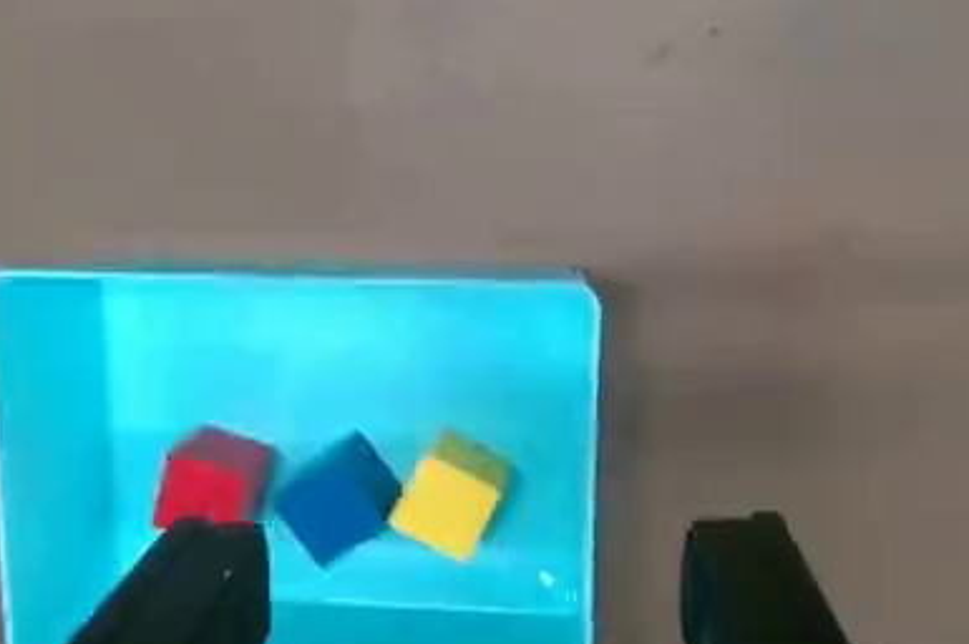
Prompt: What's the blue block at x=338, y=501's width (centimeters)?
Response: 6.2

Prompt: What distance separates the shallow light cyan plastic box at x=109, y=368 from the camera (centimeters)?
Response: 60.2

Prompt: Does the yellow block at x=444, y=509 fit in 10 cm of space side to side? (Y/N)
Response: Y

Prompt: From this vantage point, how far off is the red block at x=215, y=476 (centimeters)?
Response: 55.4

